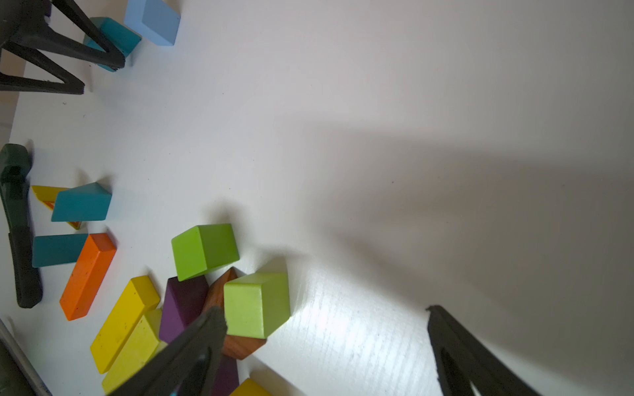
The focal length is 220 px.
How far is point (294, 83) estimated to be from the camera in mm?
168

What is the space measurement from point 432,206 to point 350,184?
0.164 ft

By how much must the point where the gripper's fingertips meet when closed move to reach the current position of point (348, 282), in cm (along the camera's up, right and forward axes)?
(-0.2, 1.9, 4.9)

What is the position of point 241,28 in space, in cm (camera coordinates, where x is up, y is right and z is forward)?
(13.4, -6.7, 19.1)

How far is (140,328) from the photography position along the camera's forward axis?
19.3 centimetres

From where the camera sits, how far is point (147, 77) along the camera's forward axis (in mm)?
233

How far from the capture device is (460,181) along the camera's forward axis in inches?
4.95

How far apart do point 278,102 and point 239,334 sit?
0.497 feet

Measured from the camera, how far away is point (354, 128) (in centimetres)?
14.9

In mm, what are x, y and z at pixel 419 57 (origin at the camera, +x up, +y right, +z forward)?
(80, 63, 139)

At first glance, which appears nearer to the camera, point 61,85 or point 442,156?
point 442,156

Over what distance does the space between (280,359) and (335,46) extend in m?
0.211

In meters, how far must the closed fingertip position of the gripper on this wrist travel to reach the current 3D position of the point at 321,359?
0.072

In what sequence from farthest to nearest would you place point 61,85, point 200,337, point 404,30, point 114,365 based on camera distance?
point 61,85 → point 114,365 → point 404,30 → point 200,337

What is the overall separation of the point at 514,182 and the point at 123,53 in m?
0.366

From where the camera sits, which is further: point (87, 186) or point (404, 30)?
point (87, 186)

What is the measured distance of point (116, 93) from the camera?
0.821 feet

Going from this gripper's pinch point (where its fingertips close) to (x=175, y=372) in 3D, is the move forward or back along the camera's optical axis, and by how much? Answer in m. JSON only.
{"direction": "back", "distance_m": 0.026}

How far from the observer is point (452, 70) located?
13.1 centimetres

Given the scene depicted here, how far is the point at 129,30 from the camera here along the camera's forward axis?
234 millimetres

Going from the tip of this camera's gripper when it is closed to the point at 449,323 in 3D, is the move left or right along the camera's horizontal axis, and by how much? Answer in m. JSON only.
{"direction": "right", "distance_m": 0.048}

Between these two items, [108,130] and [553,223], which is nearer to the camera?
[553,223]

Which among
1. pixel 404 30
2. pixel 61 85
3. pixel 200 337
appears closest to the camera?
pixel 200 337

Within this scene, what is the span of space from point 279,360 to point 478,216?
0.156 metres

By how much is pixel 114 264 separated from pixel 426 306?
29.5 centimetres

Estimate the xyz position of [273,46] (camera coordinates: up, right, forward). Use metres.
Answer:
(0.111, -0.036, 0.178)

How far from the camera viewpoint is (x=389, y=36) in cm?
14.6
